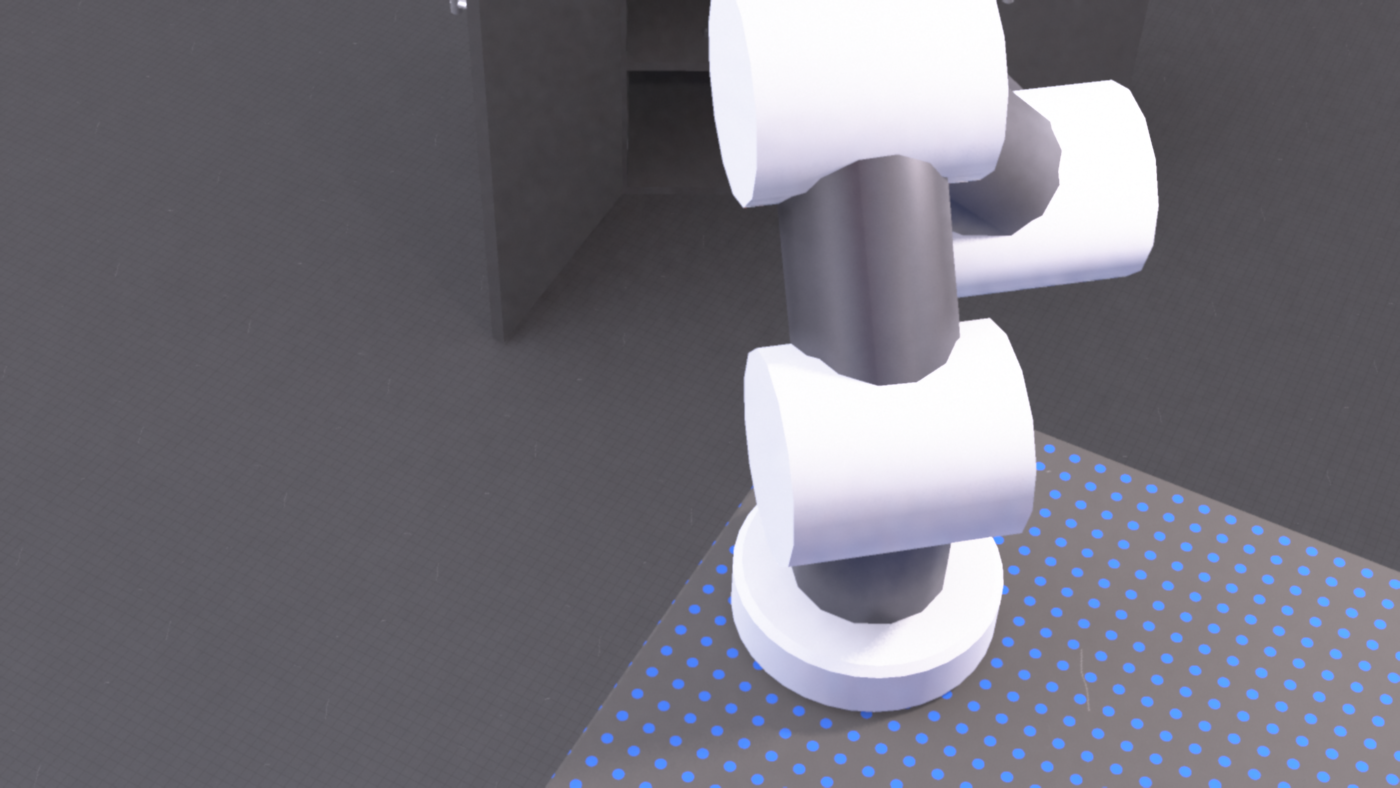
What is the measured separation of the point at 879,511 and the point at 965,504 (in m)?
0.04

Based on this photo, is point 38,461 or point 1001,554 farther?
point 38,461

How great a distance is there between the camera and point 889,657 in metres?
0.89

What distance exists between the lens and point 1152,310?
84.71 inches

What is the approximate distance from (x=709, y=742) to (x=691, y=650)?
0.05m

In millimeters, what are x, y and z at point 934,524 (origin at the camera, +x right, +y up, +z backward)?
(100, -56, -837)

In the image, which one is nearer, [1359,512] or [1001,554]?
[1001,554]

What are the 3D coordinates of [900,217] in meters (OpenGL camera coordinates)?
(0.083, 0.073, -0.816)

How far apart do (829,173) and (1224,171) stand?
5.294ft

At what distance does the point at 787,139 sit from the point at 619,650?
3.576 ft

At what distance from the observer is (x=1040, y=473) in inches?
40.01

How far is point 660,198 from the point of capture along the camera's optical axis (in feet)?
7.42

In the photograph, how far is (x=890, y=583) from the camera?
2.895 ft

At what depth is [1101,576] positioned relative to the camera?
0.97m

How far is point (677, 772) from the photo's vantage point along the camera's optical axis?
889 mm

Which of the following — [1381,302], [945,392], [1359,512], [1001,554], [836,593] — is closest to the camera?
[945,392]

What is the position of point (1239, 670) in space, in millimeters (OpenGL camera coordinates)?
(256, -131, -934)

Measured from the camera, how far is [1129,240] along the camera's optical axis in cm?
94.5

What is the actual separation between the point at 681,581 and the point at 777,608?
97.7 centimetres

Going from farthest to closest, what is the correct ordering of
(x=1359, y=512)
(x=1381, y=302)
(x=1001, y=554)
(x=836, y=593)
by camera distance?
(x=1381, y=302) > (x=1359, y=512) > (x=1001, y=554) > (x=836, y=593)

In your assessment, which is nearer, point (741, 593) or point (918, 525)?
point (918, 525)

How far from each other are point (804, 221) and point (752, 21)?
0.09 meters

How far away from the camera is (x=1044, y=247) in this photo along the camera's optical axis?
3.077 ft
